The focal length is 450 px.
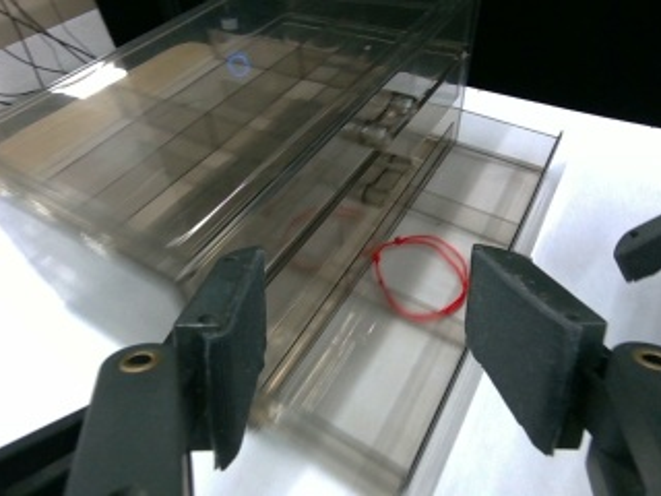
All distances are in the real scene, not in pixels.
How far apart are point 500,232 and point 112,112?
0.214 m

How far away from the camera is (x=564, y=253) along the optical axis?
0.819 feet

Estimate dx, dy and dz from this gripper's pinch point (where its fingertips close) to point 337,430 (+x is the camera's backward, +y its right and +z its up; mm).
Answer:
(-79, -6, -71)

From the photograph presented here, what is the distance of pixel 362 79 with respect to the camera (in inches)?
6.97

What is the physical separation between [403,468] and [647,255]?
0.431ft

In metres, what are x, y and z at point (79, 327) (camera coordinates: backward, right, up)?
(-0.235, -0.132, -0.042)

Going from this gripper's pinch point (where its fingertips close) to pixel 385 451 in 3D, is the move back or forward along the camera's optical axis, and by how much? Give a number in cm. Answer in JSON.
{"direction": "forward", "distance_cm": 7.2}

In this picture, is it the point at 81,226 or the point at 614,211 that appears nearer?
the point at 81,226

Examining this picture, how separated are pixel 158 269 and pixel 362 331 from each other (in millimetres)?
128

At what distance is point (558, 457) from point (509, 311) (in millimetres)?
135

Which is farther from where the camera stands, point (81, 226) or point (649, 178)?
point (649, 178)

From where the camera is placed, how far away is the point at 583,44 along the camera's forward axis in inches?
25.76

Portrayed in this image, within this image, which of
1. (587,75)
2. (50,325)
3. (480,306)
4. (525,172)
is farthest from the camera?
(587,75)

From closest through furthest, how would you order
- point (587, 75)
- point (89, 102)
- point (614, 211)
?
1. point (89, 102)
2. point (614, 211)
3. point (587, 75)

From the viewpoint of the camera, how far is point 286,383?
8.18 inches

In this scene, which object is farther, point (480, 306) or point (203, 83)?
point (203, 83)

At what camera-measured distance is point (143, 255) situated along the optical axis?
122mm

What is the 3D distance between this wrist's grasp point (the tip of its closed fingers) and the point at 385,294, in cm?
12.7

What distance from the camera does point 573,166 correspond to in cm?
29.8

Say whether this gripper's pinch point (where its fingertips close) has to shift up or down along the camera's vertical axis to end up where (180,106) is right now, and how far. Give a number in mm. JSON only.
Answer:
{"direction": "up", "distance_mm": 79}

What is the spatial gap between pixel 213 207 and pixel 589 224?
22.8 cm

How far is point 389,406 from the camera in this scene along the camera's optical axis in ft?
0.651

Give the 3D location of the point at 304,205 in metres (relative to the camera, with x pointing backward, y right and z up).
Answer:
(-0.164, -0.009, 0.015)

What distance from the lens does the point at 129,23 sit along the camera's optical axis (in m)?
1.220

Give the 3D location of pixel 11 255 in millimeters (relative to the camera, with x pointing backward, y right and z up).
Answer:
(-274, -196, -4)

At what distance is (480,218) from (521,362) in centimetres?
20.2

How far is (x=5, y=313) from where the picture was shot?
24.4cm
